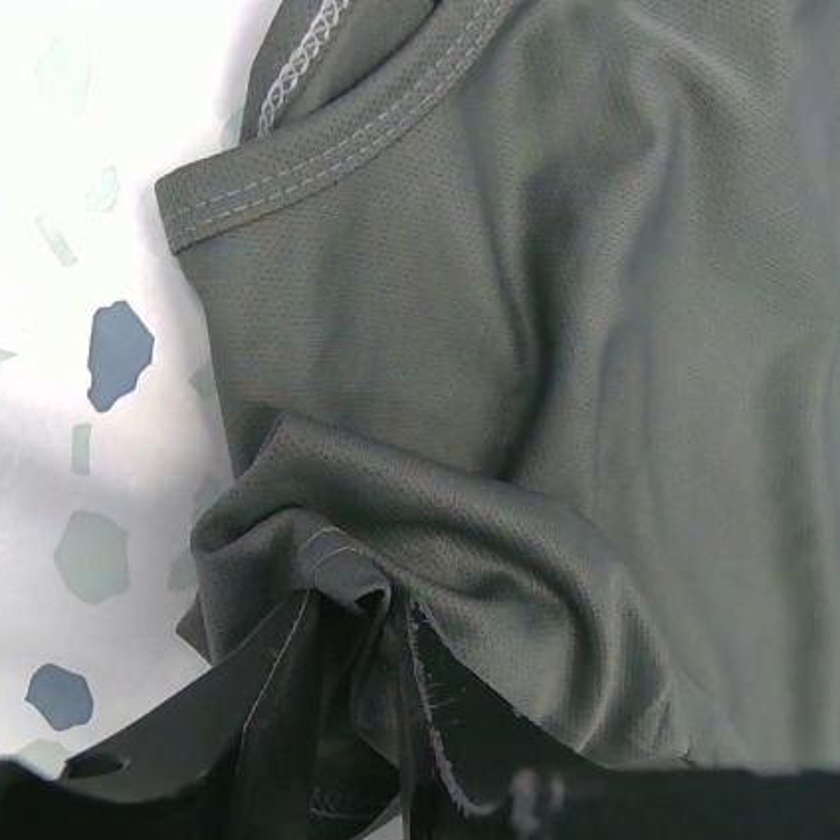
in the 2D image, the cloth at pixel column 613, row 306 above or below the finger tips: above
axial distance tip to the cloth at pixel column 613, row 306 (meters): 0.06
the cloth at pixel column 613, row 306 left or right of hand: right
